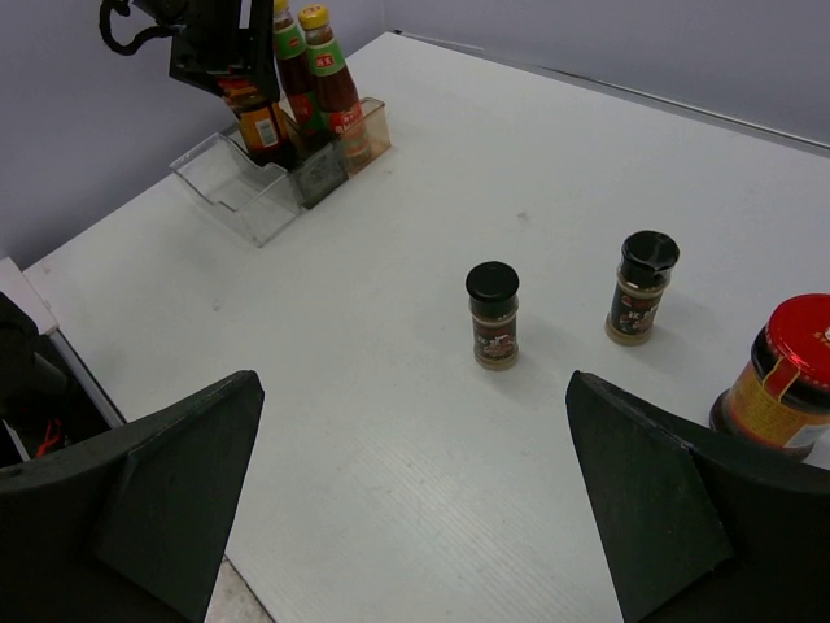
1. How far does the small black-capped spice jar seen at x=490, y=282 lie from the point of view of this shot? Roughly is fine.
39 cm
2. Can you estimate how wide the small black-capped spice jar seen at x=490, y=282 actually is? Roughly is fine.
3 cm
